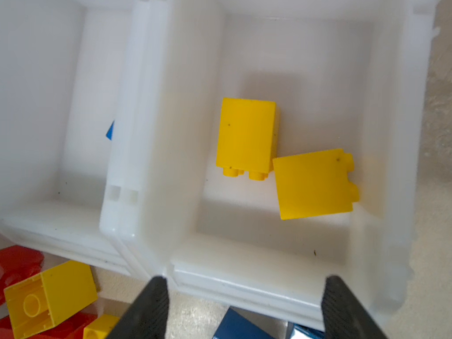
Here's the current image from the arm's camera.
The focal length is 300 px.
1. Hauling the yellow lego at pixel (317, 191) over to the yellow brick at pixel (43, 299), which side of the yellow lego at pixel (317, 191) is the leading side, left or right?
Left.
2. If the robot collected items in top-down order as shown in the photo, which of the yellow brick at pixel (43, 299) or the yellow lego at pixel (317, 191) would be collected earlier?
The yellow lego.
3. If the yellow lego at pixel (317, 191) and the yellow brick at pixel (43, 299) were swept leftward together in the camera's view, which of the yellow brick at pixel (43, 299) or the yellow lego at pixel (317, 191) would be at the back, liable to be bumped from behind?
The yellow lego.
